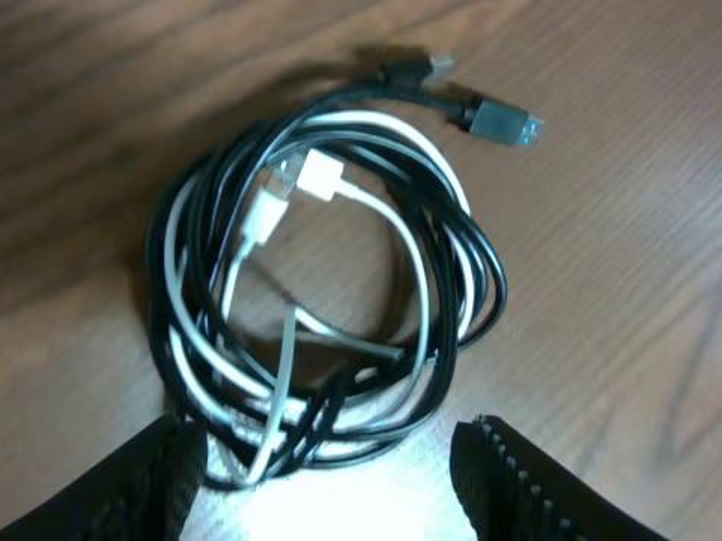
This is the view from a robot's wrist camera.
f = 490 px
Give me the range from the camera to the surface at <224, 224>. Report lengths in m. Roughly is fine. 0.15 metres
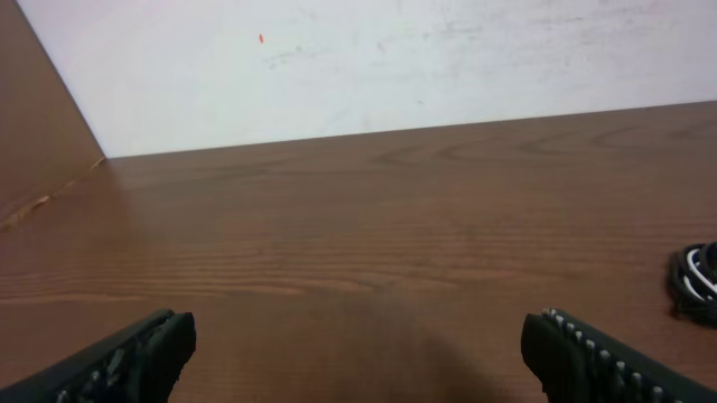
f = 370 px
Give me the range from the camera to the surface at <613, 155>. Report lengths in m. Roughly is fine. 0.46 metres
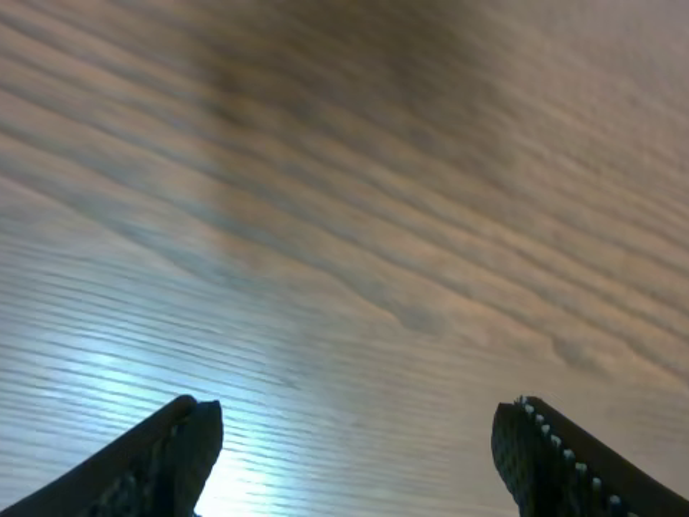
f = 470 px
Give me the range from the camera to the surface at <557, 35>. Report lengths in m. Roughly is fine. 0.19 metres
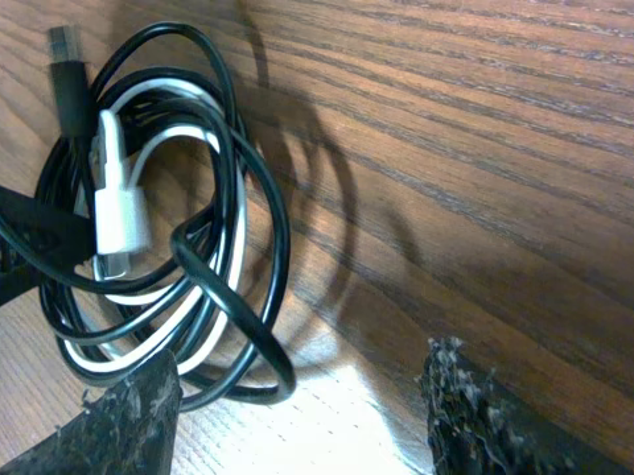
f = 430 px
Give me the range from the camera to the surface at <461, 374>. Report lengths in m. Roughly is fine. 0.08 metres
